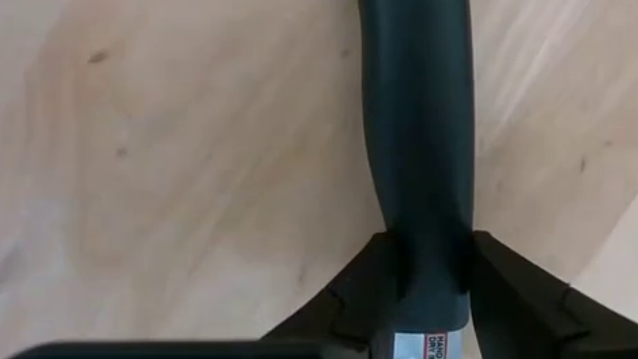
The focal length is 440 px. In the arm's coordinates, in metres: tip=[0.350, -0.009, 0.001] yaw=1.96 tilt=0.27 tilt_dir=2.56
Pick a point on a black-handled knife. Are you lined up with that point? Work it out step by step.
Black-handled knife: at (416, 90)
Spot straight below the gripper: (427, 248)
Gap right in the picture ≈ -0.006 m
Gap up in the picture ≈ 0.039 m
Picture right, in the arm's axes = (cos(yaw), sin(yaw)) = (cos(1.96), sin(1.96)) = (-0.379, 0.925)
Picture up, in the arm's axes = (-sin(yaw), cos(yaw)) = (-0.925, -0.379)
Move = gap right × picture right + gap up × picture up = -0.006 × (-0.379, 0.925) + 0.039 × (-0.925, -0.379) = (-0.034, -0.020) m
New position = tip + move = (0.350, -0.009) + (-0.034, -0.020) = (0.316, -0.029) m
Length of the move = √((-0.034)² + (-0.020)²) = 0.039 m
Lined up (within 0.02 m)? 0.039 ≥ 0.02, so no
